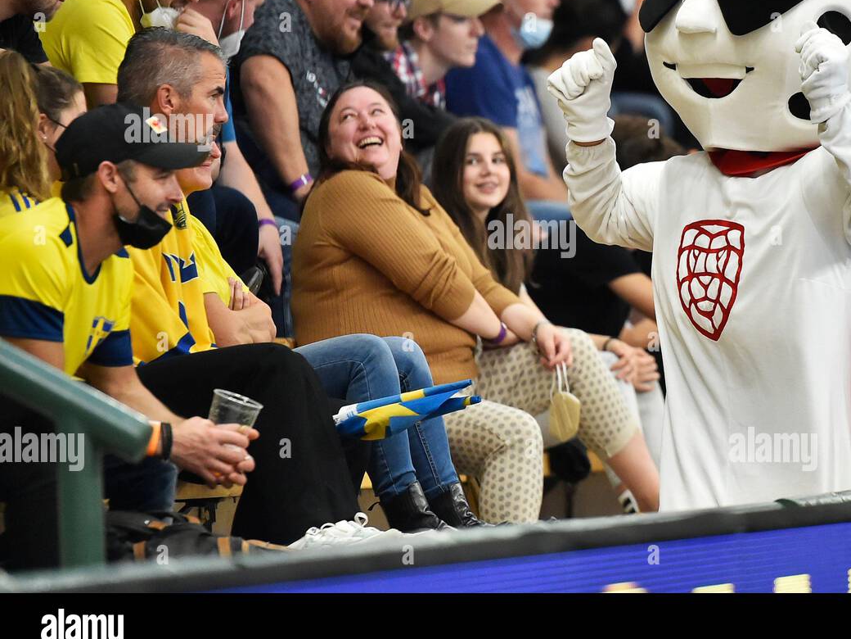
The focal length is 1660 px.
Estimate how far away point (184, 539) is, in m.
3.340
